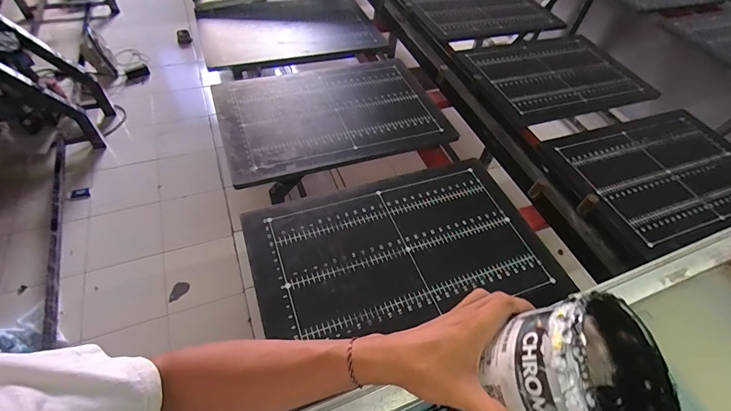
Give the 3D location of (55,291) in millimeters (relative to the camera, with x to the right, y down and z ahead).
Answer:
(-1215, 339, 1406)

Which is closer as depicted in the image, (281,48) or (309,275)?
(309,275)

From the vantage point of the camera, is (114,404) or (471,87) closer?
(114,404)

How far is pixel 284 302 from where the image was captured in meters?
0.656

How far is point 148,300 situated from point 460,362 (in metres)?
1.483

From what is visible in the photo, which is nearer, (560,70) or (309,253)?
(309,253)

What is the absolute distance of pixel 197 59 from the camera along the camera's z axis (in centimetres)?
240.0

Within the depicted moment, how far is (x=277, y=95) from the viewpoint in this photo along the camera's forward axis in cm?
99.8

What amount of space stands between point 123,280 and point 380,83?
4.200 feet

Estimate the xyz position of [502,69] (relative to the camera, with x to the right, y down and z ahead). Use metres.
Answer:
(0.432, -0.428, 1.132)

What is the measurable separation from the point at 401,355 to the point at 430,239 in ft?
1.493

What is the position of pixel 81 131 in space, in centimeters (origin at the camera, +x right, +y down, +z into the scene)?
(-153.8, -40.4, 194.8)

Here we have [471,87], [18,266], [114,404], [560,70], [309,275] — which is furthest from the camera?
[18,266]

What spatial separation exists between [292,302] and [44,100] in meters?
1.995

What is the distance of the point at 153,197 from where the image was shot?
1.756 meters

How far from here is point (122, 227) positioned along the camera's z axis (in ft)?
5.392

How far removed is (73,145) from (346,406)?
2.184 meters

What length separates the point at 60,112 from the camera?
1.857 metres

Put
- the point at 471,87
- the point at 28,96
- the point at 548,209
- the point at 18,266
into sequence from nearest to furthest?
the point at 548,209 → the point at 471,87 → the point at 18,266 → the point at 28,96

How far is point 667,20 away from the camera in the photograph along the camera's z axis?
1.447 m

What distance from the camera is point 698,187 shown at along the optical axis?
2.933 feet

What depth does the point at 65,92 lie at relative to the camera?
6.695ft

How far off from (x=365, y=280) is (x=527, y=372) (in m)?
0.433
